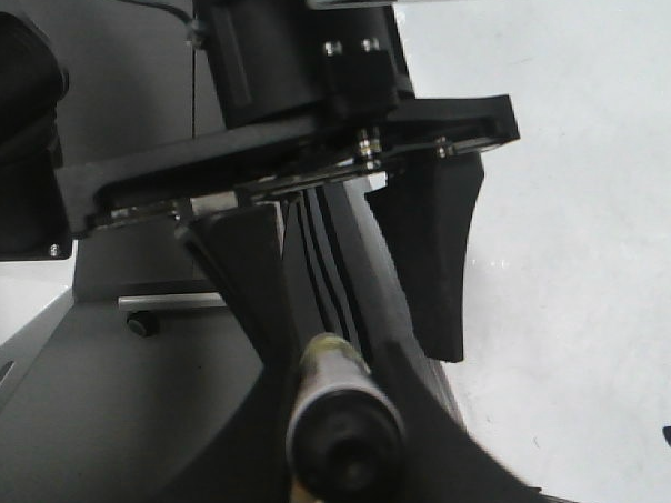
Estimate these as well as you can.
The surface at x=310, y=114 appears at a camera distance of 6.3 inches.
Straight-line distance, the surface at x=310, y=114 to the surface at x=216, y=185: 1.4 inches.
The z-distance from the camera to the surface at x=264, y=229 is 6.1 inches.
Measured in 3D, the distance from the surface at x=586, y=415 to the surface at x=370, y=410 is 7.6 inches.
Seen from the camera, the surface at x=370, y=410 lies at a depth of 3.2 inches.
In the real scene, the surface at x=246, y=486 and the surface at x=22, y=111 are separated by 13.0 inches, point to point.
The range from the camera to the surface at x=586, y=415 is 9.3 inches.
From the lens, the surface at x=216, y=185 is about 6.4 inches away.
